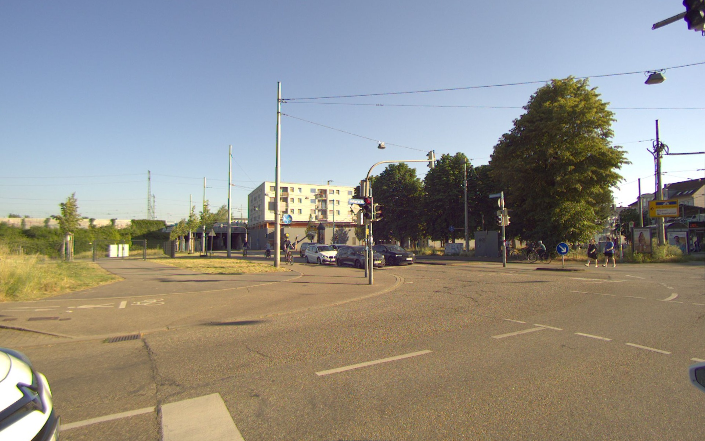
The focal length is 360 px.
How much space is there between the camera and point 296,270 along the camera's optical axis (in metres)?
17.2

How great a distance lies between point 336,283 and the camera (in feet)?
42.1

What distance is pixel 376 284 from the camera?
41.4 ft

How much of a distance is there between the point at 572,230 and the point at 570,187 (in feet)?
13.5

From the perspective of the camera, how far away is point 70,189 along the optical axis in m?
30.5

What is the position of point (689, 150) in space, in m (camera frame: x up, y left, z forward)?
(4.99, -23.86, 25.80)

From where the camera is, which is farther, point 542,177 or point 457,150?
point 457,150

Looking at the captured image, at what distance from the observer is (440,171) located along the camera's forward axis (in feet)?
162

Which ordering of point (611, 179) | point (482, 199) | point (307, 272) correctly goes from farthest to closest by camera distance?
point (482, 199)
point (611, 179)
point (307, 272)

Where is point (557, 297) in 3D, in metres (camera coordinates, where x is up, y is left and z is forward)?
(-1.75, -4.99, 8.91)

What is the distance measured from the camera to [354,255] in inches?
917

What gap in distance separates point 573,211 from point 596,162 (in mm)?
4327

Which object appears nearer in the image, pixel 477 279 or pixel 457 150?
pixel 477 279

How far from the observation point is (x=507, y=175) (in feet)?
119

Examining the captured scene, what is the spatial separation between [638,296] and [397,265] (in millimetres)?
14024

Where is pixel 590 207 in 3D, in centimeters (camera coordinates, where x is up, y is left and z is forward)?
(148, -2319, 3559)

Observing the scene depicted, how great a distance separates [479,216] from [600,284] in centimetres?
4032

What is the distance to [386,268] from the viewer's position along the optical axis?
20401 mm

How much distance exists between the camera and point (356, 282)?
13.3 metres

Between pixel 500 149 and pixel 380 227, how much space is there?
30272mm

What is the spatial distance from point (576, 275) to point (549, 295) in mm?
5604

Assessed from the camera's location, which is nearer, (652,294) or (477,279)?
(652,294)

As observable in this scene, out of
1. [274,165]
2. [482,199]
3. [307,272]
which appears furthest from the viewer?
[482,199]
